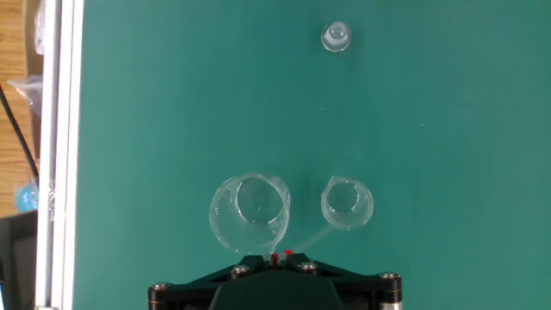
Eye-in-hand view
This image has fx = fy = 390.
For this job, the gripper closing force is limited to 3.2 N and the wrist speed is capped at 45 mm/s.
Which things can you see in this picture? Two clear beakers, a small clear object, a green surface, a pale rail, a black cable and a black gripper
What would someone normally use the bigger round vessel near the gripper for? It is normally used for holding, mixing or pouring liquids.
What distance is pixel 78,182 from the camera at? 21.6 inches
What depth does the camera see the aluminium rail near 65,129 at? 21.6 inches
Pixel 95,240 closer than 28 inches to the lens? Yes
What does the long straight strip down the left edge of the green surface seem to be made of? Silvery or white metal, probably aluminium
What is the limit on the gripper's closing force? 3.2 N
